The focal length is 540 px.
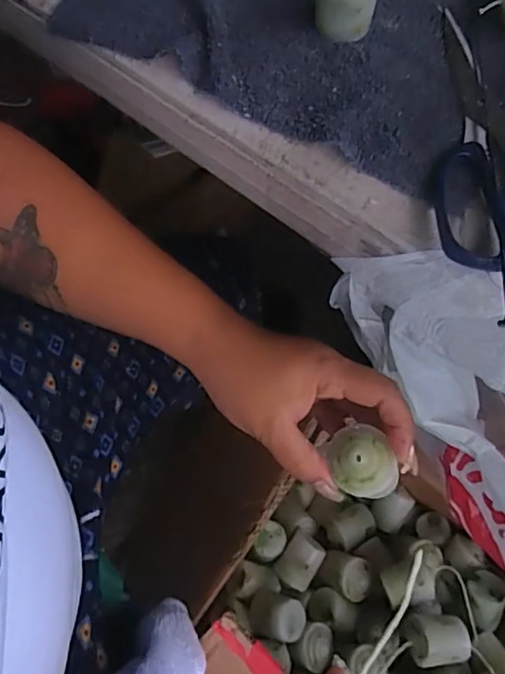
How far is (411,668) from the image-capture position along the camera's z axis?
0.560 m

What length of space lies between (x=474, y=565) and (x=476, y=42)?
0.473 m

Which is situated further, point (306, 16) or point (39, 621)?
point (306, 16)

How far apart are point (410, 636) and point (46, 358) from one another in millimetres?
391

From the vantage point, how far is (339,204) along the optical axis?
0.930 ft

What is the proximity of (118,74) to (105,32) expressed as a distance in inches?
1.03

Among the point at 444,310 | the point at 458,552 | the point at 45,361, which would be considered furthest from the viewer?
the point at 458,552

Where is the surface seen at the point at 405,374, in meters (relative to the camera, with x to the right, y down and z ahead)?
(0.095, 0.021, 0.348)

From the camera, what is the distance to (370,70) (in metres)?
0.309

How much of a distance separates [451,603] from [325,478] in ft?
1.132

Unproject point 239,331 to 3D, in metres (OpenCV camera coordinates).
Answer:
(-0.008, -0.005, 0.325)

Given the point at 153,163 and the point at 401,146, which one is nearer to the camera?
the point at 401,146

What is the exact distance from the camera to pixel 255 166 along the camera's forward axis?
0.301 metres

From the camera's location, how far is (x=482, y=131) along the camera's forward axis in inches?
11.49

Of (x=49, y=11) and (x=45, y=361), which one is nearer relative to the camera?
(x=49, y=11)

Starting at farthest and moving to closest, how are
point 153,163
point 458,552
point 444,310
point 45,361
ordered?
point 153,163
point 458,552
point 45,361
point 444,310

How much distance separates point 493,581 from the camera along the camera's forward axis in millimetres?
550

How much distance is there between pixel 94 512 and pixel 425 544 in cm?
35.2

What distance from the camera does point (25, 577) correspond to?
27.7cm

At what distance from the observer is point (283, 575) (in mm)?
566

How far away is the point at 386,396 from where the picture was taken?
0.994 feet

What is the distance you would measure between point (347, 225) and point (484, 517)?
0.930 feet

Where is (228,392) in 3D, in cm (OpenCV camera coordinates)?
(-1.5, 3.1, 31.9)
